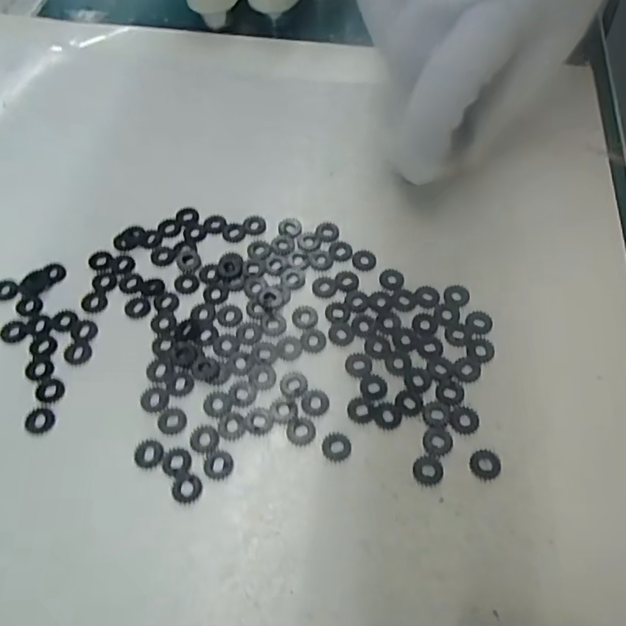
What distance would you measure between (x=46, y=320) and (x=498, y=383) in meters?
0.186

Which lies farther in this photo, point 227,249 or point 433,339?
point 227,249

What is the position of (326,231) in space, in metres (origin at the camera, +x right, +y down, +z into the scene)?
(0.006, -0.038, 0.243)

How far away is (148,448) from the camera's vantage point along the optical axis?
0.193 m

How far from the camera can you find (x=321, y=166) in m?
0.265

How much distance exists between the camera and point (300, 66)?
30.4 centimetres

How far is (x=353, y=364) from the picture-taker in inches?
8.24

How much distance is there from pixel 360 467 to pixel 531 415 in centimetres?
6.8

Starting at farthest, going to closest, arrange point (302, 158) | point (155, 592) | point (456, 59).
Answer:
point (302, 158) > point (456, 59) > point (155, 592)

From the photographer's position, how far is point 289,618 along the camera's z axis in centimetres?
16.6

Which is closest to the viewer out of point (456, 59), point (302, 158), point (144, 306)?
point (456, 59)

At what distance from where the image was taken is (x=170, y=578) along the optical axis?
0.174 meters

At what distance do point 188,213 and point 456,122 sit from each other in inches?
4.97

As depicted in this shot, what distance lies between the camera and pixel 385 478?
188 millimetres

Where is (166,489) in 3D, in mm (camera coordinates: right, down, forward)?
(-52, 63, 186)

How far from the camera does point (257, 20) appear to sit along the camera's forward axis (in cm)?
31.3

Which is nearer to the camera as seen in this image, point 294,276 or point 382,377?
point 382,377

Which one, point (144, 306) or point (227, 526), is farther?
point (144, 306)

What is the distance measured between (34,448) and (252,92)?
208 mm

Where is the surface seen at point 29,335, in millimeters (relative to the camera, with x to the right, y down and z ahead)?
(-117, 9, 215)

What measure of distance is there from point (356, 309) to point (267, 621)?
0.119 metres

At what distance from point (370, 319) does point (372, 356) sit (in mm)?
17

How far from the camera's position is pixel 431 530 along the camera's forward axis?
180 mm
